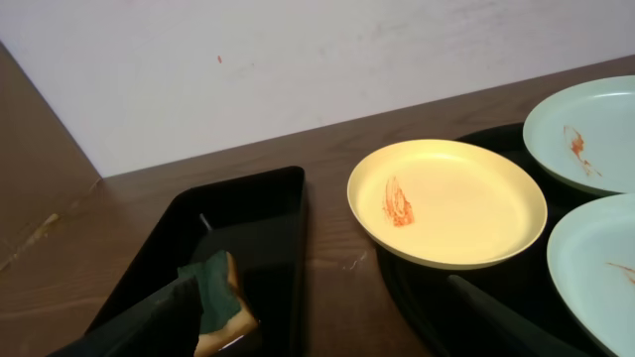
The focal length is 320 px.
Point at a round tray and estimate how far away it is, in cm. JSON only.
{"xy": [454, 332], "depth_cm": 8.5}
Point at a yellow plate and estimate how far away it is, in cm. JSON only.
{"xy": [448, 204], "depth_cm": 33.2}
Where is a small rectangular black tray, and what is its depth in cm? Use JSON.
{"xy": [239, 216], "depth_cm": 44.7}
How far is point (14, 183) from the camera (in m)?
0.534
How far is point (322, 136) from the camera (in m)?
0.588
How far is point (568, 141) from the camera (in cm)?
36.2
